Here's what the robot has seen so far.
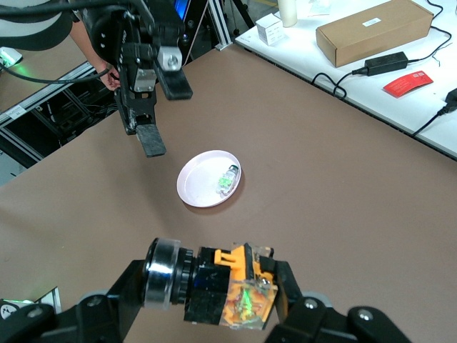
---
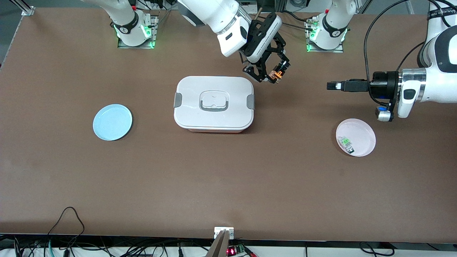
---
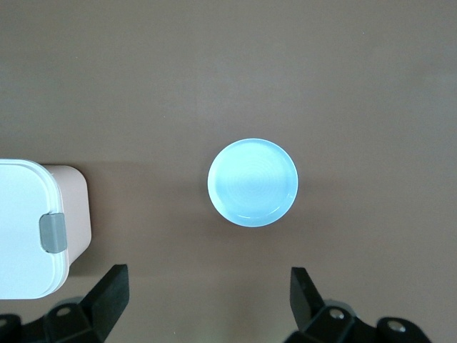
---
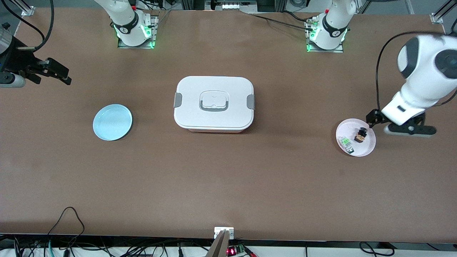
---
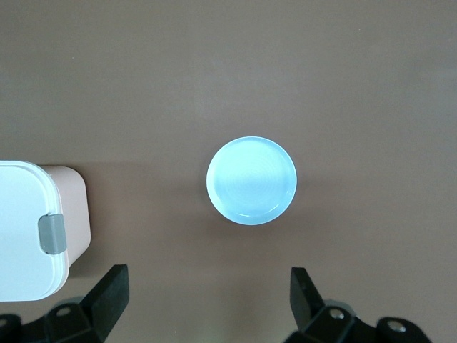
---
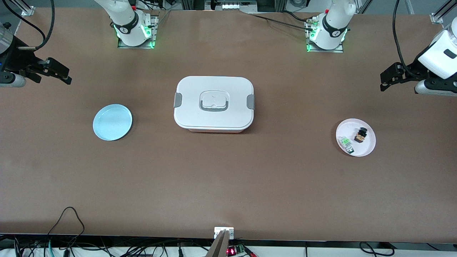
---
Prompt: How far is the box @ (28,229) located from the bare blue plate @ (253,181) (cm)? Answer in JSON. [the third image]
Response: {"estimate_cm": 40.3}

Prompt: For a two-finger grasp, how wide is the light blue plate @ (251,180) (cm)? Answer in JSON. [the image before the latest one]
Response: {"estimate_cm": 18.4}

